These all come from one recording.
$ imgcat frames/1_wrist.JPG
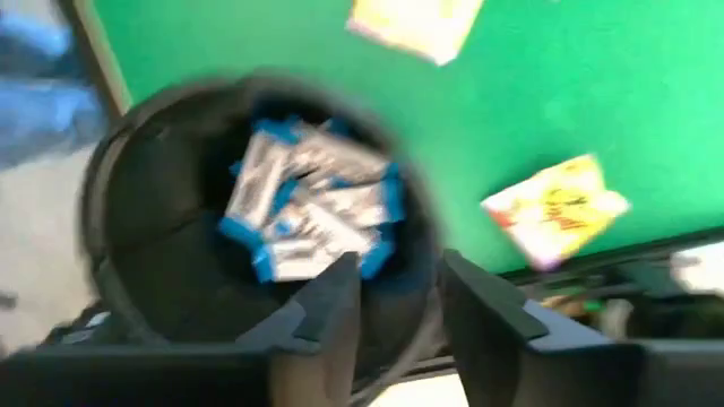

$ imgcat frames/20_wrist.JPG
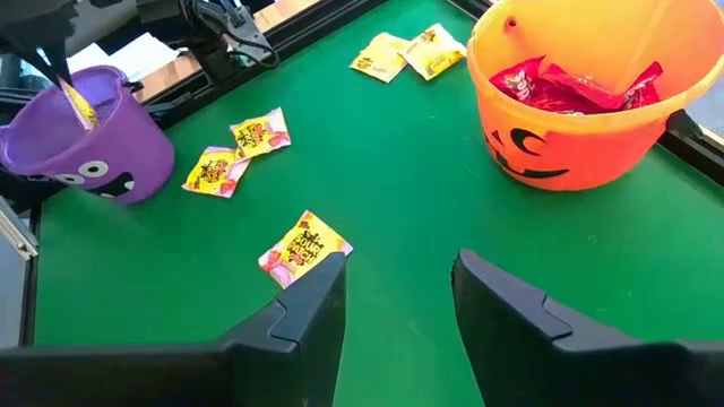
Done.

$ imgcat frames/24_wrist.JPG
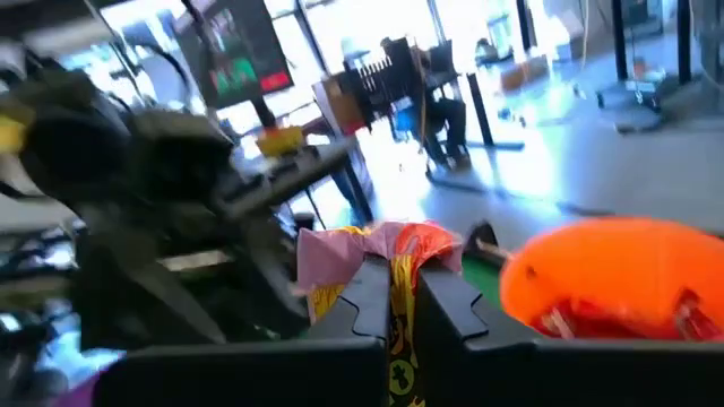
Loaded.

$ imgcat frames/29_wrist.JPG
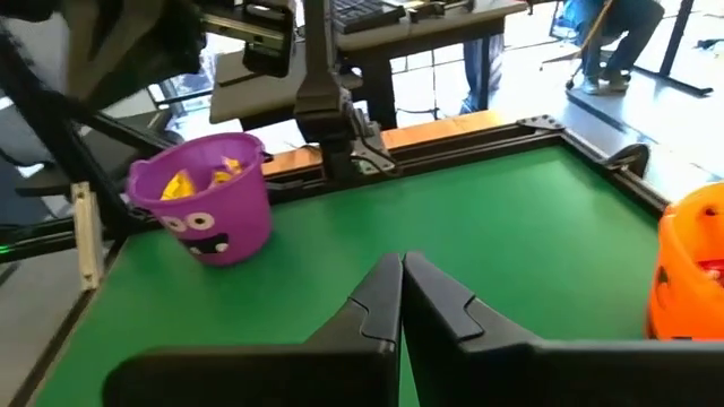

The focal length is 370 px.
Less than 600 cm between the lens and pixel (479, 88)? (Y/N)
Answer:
Y.
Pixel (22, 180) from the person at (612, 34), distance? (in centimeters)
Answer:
The straight-line distance between pixel (22, 180) and the person at (612, 34) is 337 cm.
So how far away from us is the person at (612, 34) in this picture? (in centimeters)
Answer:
The person at (612, 34) is at a depth of 250 cm.
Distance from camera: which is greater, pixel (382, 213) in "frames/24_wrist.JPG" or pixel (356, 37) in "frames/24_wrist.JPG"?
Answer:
Depth comparison of pixel (382, 213) in "frames/24_wrist.JPG" and pixel (356, 37) in "frames/24_wrist.JPG": the farther is pixel (356, 37) in "frames/24_wrist.JPG".
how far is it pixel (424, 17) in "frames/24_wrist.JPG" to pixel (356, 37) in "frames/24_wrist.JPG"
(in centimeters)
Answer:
Measured in 3D, the distance from pixel (424, 17) in "frames/24_wrist.JPG" to pixel (356, 37) in "frames/24_wrist.JPG" is 85 cm.
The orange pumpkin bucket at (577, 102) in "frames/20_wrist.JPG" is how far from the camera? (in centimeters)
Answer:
The orange pumpkin bucket at (577, 102) in "frames/20_wrist.JPG" has a depth from the camera of 36 cm.
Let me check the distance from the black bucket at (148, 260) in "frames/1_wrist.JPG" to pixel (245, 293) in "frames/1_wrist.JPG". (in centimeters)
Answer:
The 3D distance between the black bucket at (148, 260) in "frames/1_wrist.JPG" and pixel (245, 293) in "frames/1_wrist.JPG" comes to 8 cm.
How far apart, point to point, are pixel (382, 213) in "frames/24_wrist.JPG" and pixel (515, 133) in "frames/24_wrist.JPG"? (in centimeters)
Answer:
Going straight from pixel (382, 213) in "frames/24_wrist.JPG" to pixel (515, 133) in "frames/24_wrist.JPG" covers 154 cm.
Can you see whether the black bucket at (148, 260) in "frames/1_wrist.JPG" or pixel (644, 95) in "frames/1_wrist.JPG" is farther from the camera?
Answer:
From the camera's viewpoint, the farther of the black bucket at (148, 260) in "frames/1_wrist.JPG" and pixel (644, 95) in "frames/1_wrist.JPG" is pixel (644, 95) in "frames/1_wrist.JPG".
